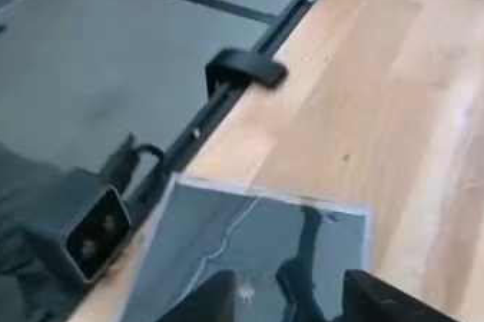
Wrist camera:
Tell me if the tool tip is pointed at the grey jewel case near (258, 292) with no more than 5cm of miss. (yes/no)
No.
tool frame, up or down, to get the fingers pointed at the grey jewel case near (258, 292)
Down.
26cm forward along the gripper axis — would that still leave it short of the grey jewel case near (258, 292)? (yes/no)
No.
